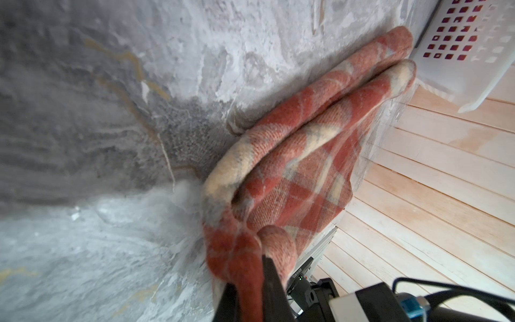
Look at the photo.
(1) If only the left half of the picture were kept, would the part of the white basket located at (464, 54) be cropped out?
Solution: yes
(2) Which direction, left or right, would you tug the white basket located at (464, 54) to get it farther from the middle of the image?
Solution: right
